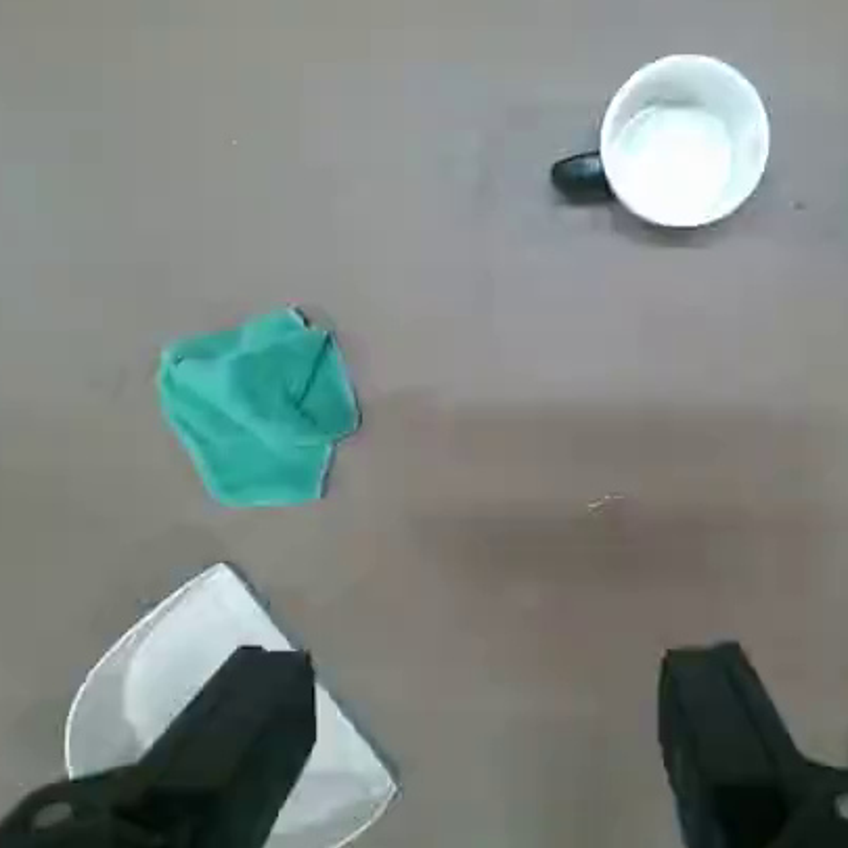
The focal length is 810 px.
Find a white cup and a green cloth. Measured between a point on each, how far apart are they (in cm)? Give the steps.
White cup: pixel (685, 139), depth: about 52.6 cm
Green cloth: pixel (260, 409), depth: about 54.7 cm
Gap across the image: about 33.4 cm
Depth gap = 54.7 - 52.6 = 2.1 cm
Straight-line distance = sqrt(gap across the image^2 + depth gap^2) = sqrt(33.4^2 + 2.1^2) = 33.5 cm
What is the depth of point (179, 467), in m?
0.593
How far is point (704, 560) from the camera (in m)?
0.589
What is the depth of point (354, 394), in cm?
57.7
